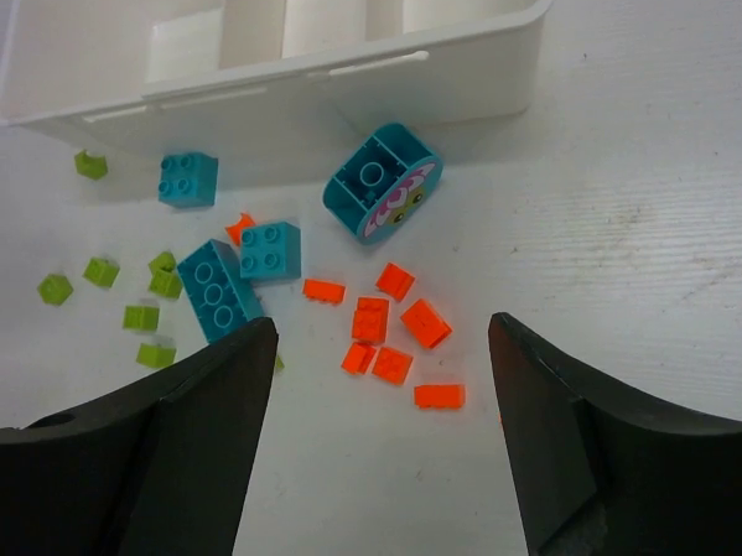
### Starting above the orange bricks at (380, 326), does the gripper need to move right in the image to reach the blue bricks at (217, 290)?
No

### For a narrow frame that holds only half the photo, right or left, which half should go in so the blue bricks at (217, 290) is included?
Left

